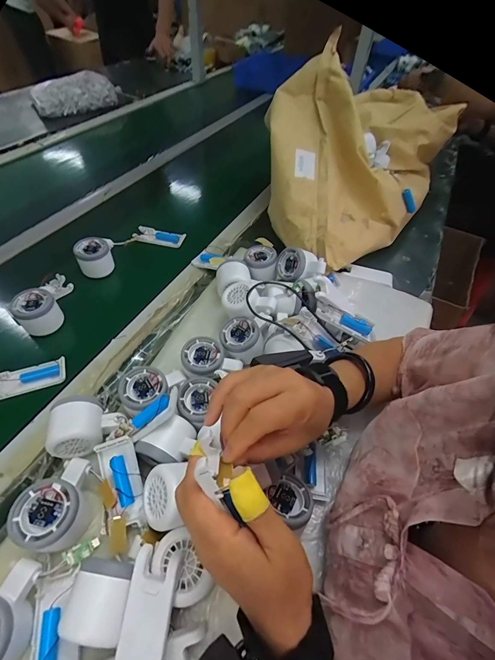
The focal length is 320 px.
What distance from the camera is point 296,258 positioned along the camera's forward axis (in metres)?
0.538

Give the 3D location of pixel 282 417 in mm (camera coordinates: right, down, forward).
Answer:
(27, 66, 238)

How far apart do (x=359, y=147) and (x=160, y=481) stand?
634mm

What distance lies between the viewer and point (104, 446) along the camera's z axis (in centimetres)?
34.6

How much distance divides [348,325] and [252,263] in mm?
193

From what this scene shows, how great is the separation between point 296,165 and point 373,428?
488 millimetres

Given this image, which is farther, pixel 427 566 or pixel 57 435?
pixel 57 435

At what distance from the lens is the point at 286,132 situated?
570mm

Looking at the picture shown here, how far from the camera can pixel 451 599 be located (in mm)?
196

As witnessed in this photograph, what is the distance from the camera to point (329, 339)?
481 mm

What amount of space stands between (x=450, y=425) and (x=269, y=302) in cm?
27.7

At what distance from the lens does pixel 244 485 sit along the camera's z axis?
0.711 feet

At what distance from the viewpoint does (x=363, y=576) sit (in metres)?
0.257

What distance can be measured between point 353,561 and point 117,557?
218 millimetres

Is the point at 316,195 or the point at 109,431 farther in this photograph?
the point at 316,195

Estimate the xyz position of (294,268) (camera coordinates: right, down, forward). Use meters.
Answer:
(0.081, -0.105, 0.539)

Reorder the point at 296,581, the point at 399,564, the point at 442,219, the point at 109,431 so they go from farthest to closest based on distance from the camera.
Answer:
the point at 442,219
the point at 109,431
the point at 399,564
the point at 296,581

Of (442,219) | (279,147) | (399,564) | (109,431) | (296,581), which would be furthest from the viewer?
(442,219)

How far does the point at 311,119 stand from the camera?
0.608 m

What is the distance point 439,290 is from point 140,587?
4.408 ft

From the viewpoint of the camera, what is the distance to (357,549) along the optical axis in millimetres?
275

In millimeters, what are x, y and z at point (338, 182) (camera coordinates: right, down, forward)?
(176, -288, 614)

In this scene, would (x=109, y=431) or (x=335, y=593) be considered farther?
(x=109, y=431)
